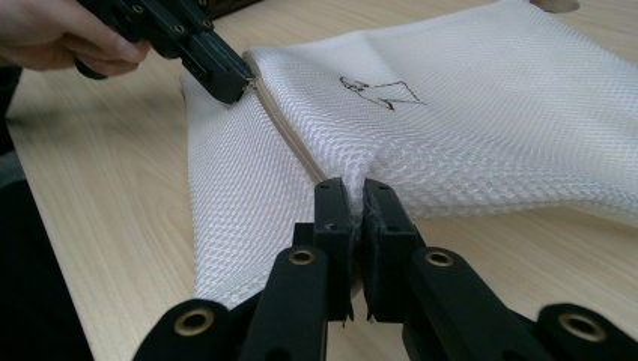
What's nearer the camera in this picture, the surface at (279,227) or the surface at (456,115)? the surface at (279,227)
depth from camera for the surface at (528,188)
(in inches) 5.6 inches
What distance is the surface at (501,327) from the camera at? (in inches) 2.0 inches
